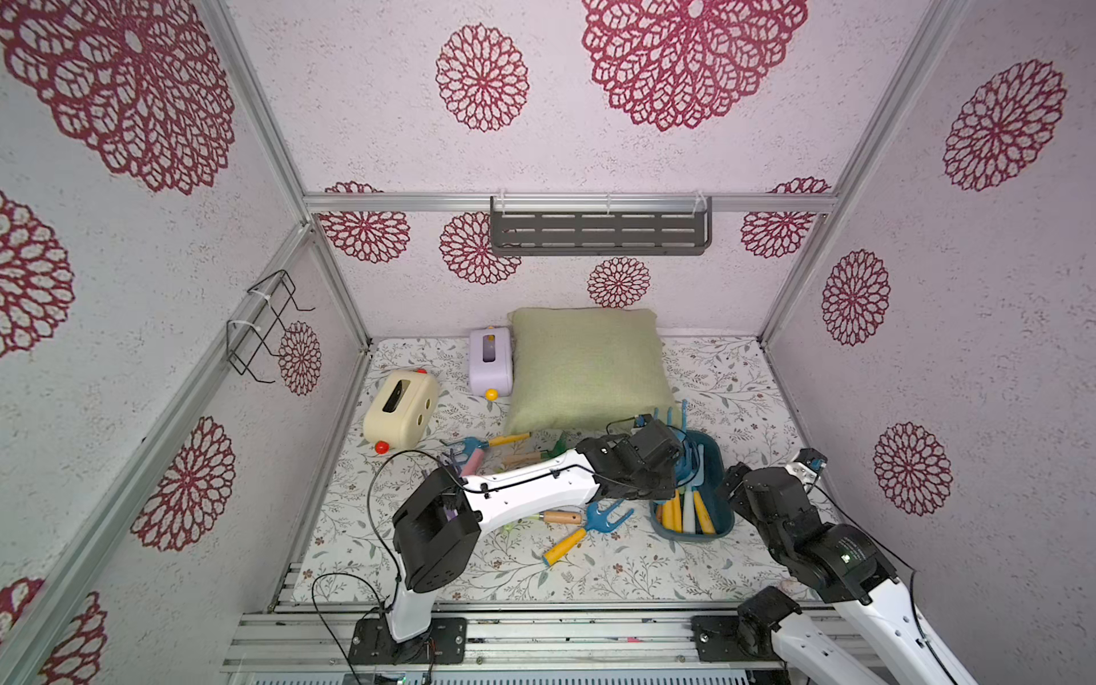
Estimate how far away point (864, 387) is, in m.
0.904
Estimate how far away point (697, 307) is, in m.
1.220
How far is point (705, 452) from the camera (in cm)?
96.0
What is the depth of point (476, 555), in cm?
85.6
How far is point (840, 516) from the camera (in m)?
0.955
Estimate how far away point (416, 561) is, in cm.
47.4
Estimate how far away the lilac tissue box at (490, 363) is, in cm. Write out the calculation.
Actual size: about 10.8 cm
Opposite edges: (469, 363), (512, 363)
Apparent size = 512 - 469 = 43 px
Focal length: about 420 px
Distance = focal length * actual size / apparent size = 420 * 10.8 / 43 = 105.5 cm
